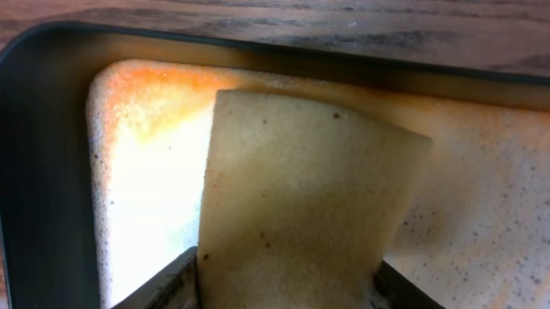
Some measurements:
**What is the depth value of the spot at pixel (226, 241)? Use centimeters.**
8.0 centimeters

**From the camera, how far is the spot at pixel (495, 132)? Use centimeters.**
8.7 centimeters

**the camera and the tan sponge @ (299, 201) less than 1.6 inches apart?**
no

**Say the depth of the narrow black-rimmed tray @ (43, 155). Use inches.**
3.5 inches

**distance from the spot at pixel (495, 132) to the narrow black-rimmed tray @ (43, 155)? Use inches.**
5.3 inches

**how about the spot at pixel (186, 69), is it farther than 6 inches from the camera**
no

